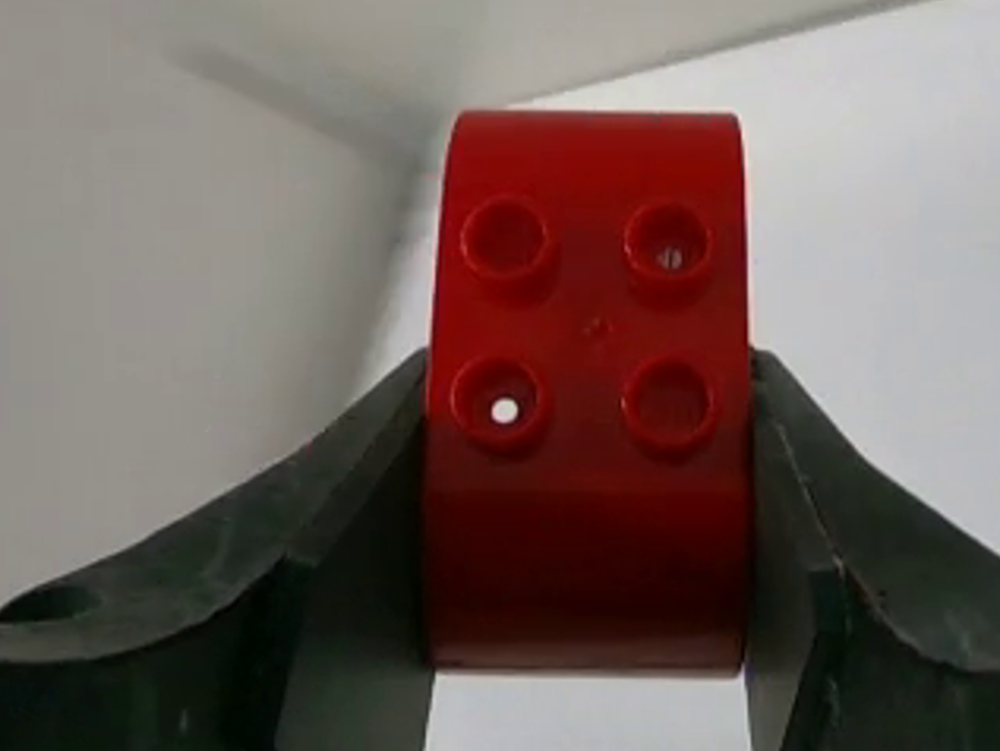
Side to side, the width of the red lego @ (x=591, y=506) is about 3.2 centimetres.
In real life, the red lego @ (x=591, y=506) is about 5.8 centimetres long.
